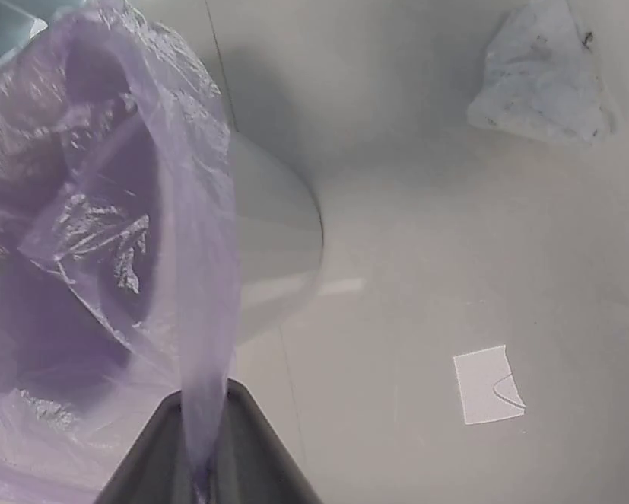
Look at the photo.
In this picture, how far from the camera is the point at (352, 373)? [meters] The camera is 0.354 meters from the point at (352, 373).
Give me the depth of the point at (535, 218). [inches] The camera is 12.0 inches from the point at (535, 218).
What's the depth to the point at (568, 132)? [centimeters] The camera is 24.1 centimeters from the point at (568, 132).
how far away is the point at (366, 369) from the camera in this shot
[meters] I'd estimate 0.351 meters.
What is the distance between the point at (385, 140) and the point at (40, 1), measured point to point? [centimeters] Estimated: 51.8 centimeters.
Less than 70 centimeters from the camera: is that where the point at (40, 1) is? yes
